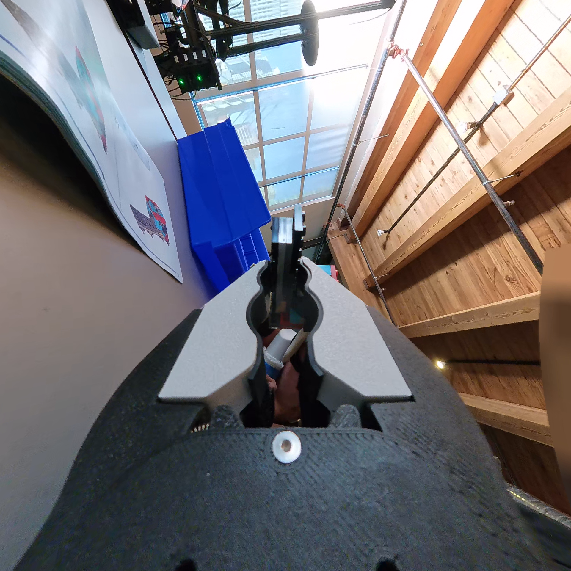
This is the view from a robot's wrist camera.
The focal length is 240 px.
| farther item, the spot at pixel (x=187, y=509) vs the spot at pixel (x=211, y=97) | the spot at pixel (x=211, y=97) |
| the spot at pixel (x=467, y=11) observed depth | 1.99 m |
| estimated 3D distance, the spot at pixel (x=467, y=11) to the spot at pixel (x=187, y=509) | 3.38 m |
